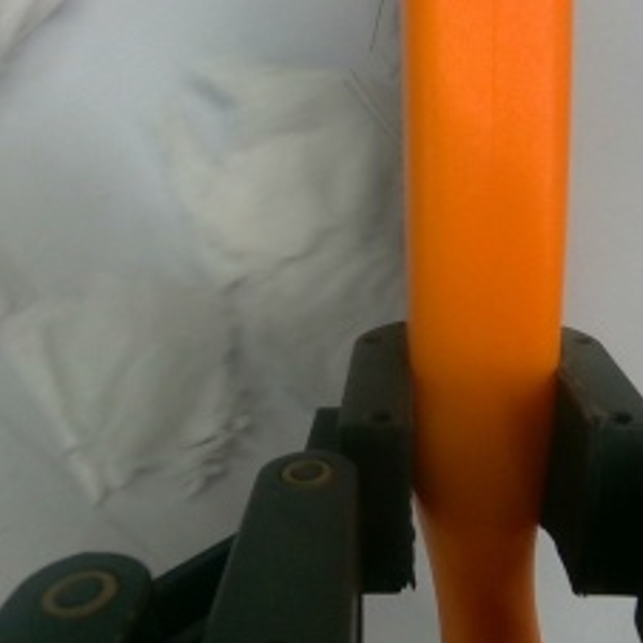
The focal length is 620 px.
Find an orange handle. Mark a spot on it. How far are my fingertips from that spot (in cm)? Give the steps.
Where the fingertips would meet: pixel (466, 376), depth: about 11.2 cm
Orange handle: pixel (487, 46), depth: about 7.8 cm
Forward = object depth - fingertip depth = 7.8 - 11.2 = -3.4 cm
Right of the fingertips: about 0.0 cm
Down from the fingertips: about -4.4 cm
Distance = sqrt(forward^2 + right^2 + down^2) = sqrt((-3.4)^2 + 0.0^2 + (-4.4)^2) = 5.6 cm
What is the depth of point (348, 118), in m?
0.138
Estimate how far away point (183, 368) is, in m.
0.142
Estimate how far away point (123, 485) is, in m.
0.147
